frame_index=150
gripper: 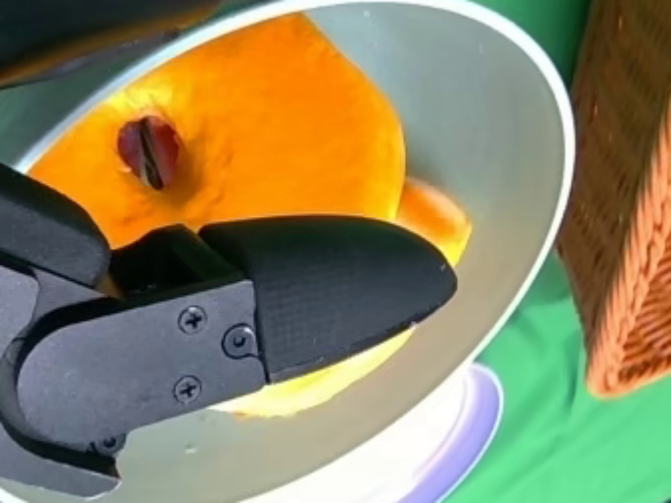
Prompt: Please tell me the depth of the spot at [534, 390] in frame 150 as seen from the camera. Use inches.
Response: 22.8 inches

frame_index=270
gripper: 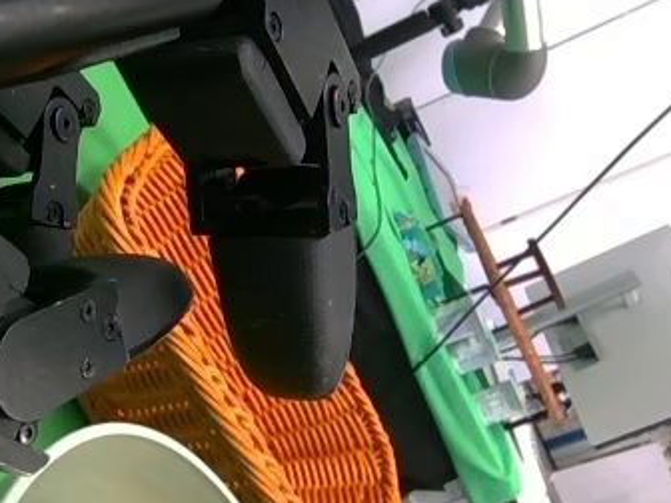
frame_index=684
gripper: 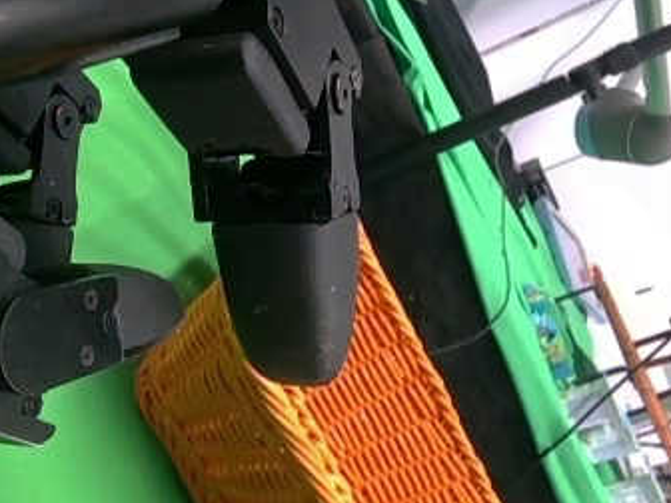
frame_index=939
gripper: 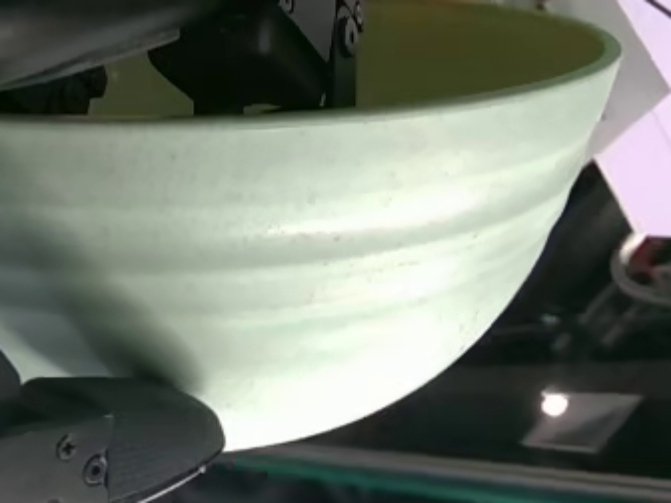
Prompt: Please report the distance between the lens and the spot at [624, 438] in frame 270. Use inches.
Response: 54.8 inches

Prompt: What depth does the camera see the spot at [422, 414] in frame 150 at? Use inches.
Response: 20.4 inches

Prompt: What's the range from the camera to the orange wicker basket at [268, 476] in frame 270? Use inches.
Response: 13.7 inches

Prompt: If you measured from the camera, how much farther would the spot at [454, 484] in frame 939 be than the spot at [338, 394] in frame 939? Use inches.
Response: 119.6 inches

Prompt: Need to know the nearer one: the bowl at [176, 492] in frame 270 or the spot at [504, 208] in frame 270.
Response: the bowl at [176, 492] in frame 270

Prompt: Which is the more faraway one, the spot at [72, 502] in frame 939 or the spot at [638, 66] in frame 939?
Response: the spot at [638, 66] in frame 939

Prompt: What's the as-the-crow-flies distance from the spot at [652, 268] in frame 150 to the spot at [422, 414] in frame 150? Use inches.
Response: 8.1 inches

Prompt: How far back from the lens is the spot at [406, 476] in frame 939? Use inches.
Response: 131.3 inches

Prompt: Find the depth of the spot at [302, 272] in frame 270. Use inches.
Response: 5.2 inches

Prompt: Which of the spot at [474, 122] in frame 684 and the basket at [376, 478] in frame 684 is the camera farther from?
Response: the spot at [474, 122] in frame 684

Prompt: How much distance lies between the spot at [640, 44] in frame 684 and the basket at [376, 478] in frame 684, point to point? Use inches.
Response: 20.8 inches

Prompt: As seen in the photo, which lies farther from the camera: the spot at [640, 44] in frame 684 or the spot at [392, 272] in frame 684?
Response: the spot at [392, 272] in frame 684

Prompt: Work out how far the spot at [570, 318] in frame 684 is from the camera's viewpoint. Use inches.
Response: 50.2 inches

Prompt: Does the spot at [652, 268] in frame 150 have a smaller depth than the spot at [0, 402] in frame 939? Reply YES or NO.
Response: NO

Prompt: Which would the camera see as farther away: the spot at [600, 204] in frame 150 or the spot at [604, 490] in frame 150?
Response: the spot at [604, 490] in frame 150

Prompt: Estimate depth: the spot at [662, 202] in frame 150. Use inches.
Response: 12.9 inches

